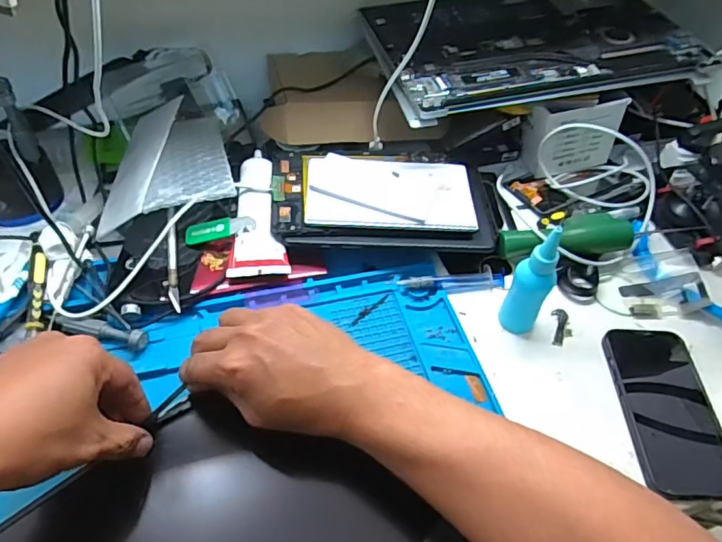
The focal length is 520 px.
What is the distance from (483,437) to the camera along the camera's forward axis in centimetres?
31.2

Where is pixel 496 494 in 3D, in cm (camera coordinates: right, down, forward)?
(7.7, 12.7, 29.5)

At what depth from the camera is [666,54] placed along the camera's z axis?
0.585 metres

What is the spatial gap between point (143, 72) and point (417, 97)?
1.062 feet

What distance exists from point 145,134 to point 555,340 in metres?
0.466

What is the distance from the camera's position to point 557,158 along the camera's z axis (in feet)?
2.043

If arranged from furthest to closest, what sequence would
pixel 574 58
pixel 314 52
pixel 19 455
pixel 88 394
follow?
1. pixel 314 52
2. pixel 574 58
3. pixel 88 394
4. pixel 19 455

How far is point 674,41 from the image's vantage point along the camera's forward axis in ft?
1.967

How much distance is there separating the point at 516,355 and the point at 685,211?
276mm

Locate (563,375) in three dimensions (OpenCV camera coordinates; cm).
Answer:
(18.1, 9.3, 46.3)

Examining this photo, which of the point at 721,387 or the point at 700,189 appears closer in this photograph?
the point at 721,387

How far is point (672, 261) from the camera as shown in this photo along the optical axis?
56.2cm

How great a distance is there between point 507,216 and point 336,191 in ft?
0.649

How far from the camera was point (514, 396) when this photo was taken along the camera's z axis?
17.86 inches

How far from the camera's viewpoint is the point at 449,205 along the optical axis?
0.517 meters

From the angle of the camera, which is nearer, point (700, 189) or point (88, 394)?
point (88, 394)

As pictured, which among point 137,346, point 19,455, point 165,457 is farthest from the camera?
point 165,457

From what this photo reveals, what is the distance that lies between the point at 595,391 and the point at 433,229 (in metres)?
0.207

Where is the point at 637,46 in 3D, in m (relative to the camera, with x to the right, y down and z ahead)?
(0.318, -0.258, 0.588)

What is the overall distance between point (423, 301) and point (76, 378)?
0.304 meters

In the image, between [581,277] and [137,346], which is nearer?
[137,346]

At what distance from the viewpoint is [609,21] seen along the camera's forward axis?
2.058 ft

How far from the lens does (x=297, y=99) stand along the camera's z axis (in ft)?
1.877
